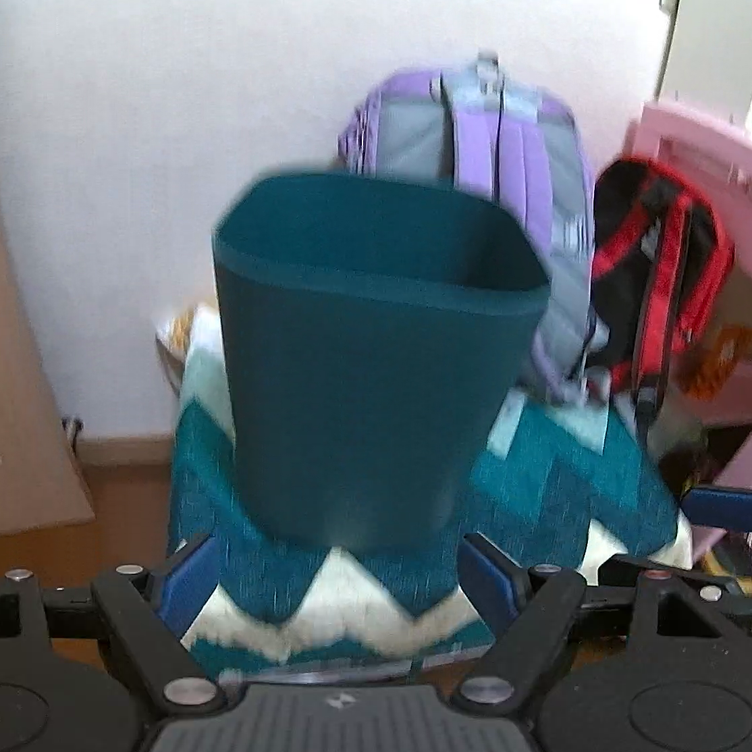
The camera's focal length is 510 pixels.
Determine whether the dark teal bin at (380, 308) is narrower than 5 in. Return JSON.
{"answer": false}
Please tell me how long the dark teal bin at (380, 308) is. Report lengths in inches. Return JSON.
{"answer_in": 13.4}
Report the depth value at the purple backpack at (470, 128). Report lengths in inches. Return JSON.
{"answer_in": 19.8}
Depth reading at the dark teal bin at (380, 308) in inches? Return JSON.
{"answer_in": 10.5}
